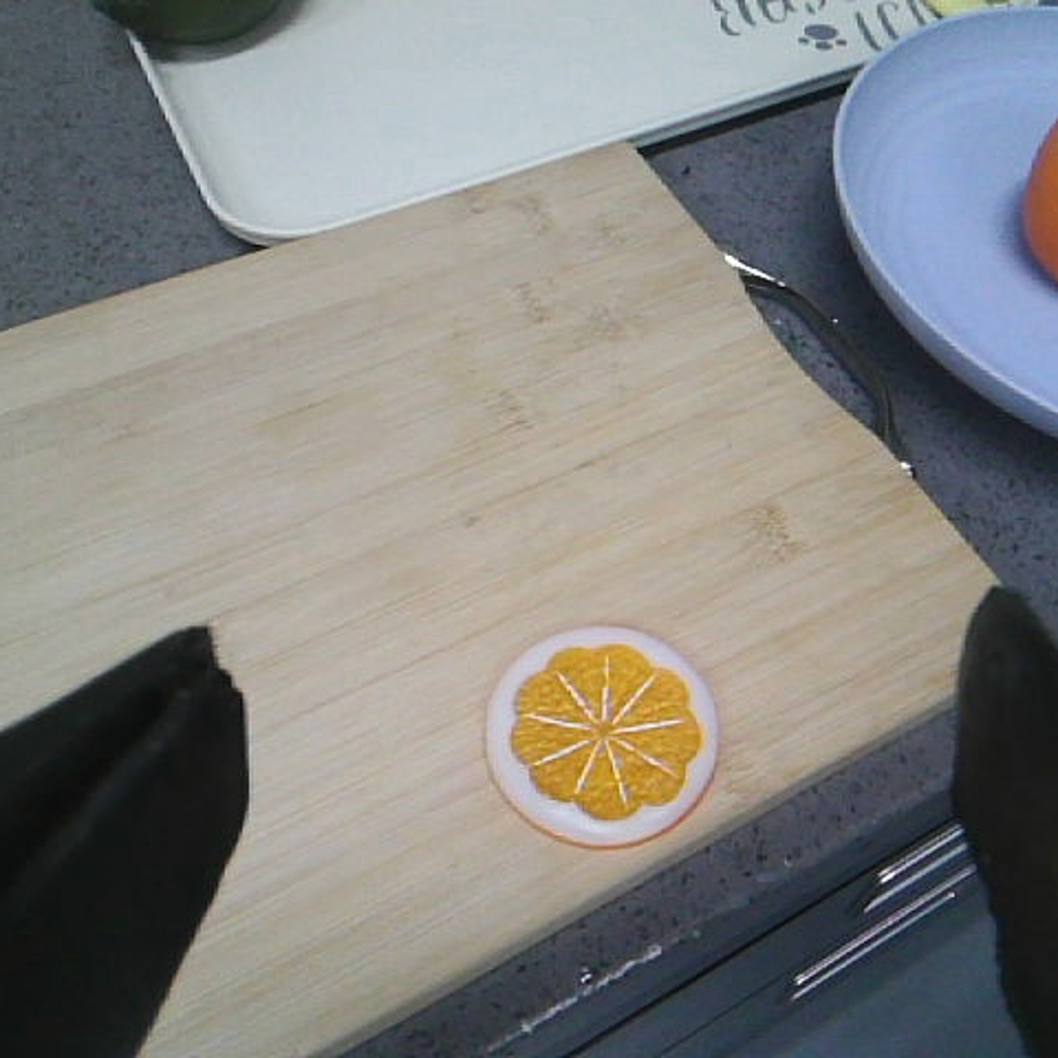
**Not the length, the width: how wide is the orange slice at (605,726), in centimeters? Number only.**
5.7

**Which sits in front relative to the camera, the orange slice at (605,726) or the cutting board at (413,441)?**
orange slice

